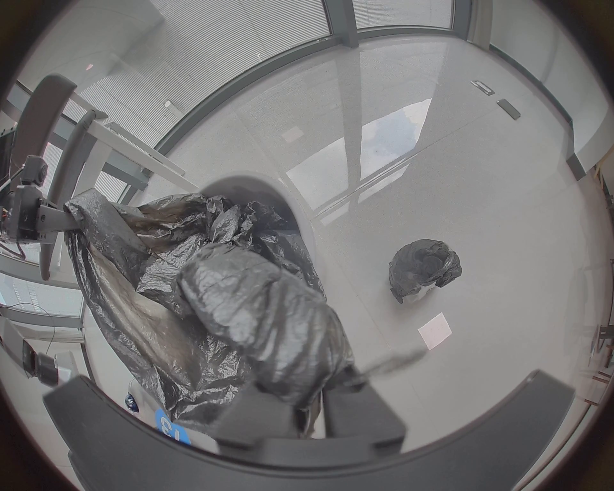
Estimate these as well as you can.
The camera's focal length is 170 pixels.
Say the depth of the surface at column 298, row 134. [centimeters]
The surface at column 298, row 134 sits about 48.3 cm away.
How far is the surface at column 202, row 137 beyond the surface at column 429, row 227 as seen from the camera? [centimeters]
By about 30.7 cm.
What's the depth to the surface at column 323, row 171? [centimeters]
Depth: 43.1 cm.
In this picture, how far from the camera is the surface at column 379, row 189? [centimeters]
Roughly 38.1 cm.
